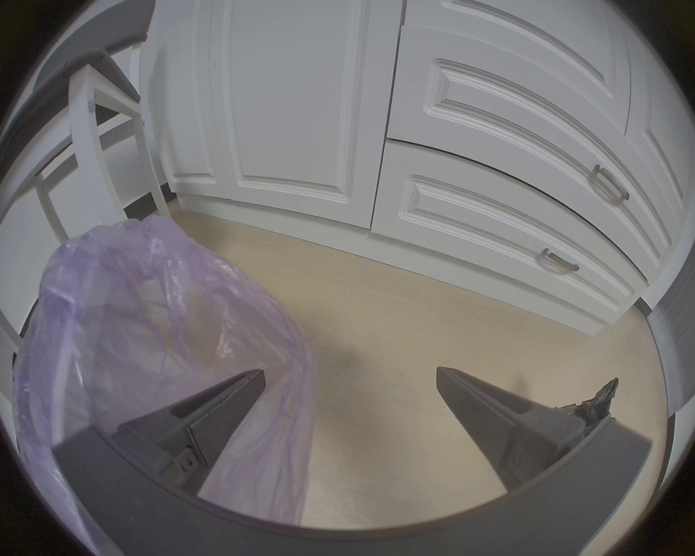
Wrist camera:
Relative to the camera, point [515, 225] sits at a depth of 25.6cm.
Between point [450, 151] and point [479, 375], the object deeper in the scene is point [479, 375].
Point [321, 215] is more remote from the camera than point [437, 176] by 13.5cm.
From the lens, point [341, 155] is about 29.6cm away.
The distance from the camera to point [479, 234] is 29.9cm.
